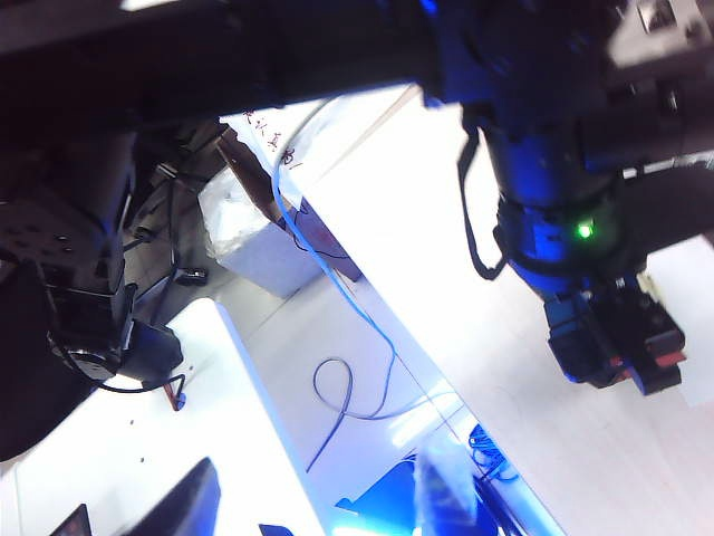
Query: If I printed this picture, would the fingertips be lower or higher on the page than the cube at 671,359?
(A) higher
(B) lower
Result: (B)
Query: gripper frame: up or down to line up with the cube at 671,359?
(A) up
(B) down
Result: (B)
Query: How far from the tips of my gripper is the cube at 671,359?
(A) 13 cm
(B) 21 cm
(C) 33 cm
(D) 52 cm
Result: (B)
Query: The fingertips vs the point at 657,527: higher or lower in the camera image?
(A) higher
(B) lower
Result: (A)
